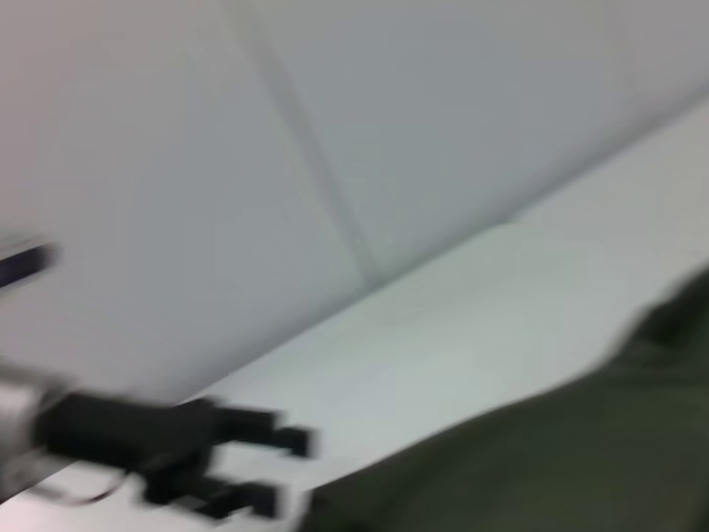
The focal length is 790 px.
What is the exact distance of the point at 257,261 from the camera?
81.8 cm

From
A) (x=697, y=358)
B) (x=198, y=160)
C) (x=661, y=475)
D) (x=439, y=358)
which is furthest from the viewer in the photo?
(x=198, y=160)

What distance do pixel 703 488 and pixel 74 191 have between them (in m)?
0.594

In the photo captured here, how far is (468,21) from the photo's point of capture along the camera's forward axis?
843 mm

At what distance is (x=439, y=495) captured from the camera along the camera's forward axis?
44.2 centimetres

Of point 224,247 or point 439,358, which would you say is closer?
point 439,358

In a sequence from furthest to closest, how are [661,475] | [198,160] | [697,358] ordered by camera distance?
[198,160], [697,358], [661,475]

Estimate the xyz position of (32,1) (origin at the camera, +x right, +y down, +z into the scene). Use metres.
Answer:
(-0.282, -0.232, 0.708)

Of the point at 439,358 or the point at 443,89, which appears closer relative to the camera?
the point at 439,358

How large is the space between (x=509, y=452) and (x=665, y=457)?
0.087 m

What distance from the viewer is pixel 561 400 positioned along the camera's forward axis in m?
0.481

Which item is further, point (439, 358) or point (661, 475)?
point (439, 358)

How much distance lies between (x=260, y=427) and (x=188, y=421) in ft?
0.169

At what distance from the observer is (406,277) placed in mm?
833

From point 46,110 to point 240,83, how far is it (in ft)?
0.587

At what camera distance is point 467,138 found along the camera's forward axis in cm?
86.7

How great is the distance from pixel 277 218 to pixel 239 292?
3.40 inches

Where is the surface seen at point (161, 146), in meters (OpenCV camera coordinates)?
(-0.185, -0.115, 0.767)

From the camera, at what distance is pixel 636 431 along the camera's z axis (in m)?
0.428

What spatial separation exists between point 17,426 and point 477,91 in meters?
0.617

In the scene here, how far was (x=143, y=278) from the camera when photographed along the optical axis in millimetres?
784

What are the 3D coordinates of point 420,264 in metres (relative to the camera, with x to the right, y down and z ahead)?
(0.072, -0.002, 0.871)

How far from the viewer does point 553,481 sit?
0.419 meters
